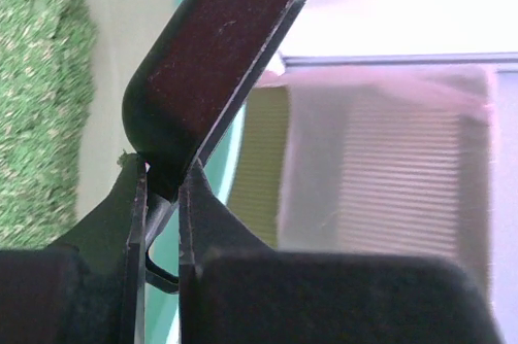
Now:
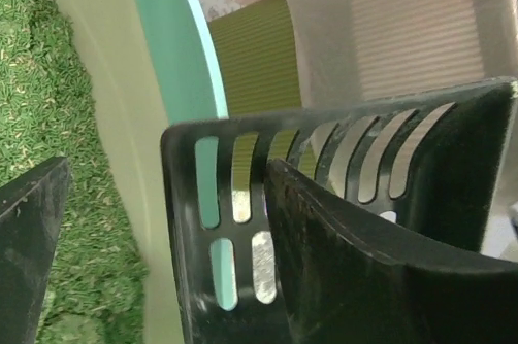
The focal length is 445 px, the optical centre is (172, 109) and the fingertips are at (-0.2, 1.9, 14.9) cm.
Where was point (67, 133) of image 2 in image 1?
[53, 133]
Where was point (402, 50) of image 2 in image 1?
[387, 168]
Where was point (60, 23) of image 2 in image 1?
[89, 27]
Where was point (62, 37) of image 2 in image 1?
[86, 41]
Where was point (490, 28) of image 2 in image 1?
[470, 170]
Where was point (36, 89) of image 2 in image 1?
[43, 78]
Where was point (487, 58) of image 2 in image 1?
[462, 195]
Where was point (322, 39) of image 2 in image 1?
[315, 137]
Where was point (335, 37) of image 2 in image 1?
[328, 138]
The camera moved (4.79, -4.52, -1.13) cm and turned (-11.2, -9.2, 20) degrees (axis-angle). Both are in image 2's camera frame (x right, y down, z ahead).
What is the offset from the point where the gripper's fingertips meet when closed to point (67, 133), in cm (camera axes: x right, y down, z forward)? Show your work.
Match in image 1: (53, 133)
Lens distortion: small
With the camera's turn undone = (53, 133) rotated by (11.2, 9.2, -20) degrees = (126, 74)
Shift in x = 126 − 67 = 59 px
Pixels from centre = 126 − 172 = -46 px
Depth = (focal length × move right − pixels from centre × move ahead) / shift = (445 × 4.79 − (-46) × (-1.13)) / 59 = (2131.55 − 51.98) / 59 = 2079.57 / 59 = 35.2 cm
Right of the camera = (x − centre x) × depth / focal length = (67 − 172) × 35.2 / 445 = -8.3 cm
Down from the camera = (y − centre y) × depth / focal length = (133 − 109) × 35.2 / 445 = 1.9 cm
Offset = (right, down, depth) − fingertips = (-8.3, 1.9, 35.2) − (-0.2, 1.9, 14.9) = (-8.1, 0.0, 20.3) cm
Between the fingers? no
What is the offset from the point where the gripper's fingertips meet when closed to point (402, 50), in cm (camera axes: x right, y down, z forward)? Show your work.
Match in image 1: (387, 168)
Lens distortion: small
With the camera's turn undone = (387, 168) rotated by (11.2, 9.2, -20) degrees = (478, -15)
Shift in x = 478 − 402 = 76 px
Pixels from centre = 478 − 172 = 306 px
Depth = (focal length × move right − pixels from centre × move ahead) / shift = (445 × 4.79 − 306 × (-1.13)) / 76 = (2131.55 − (-345.78)) / 76 = 2477.33 / 76 = 32.6 cm
Right of the camera ≈ 17.0 cm
Down from the camera ≈ -4.3 cm
Offset = (right, down, depth) − fingertips = (17.0, -4.3, 32.6) − (-0.2, 1.9, 14.9) = (17.2, -6.2, 17.7) cm
Between the fingers? no
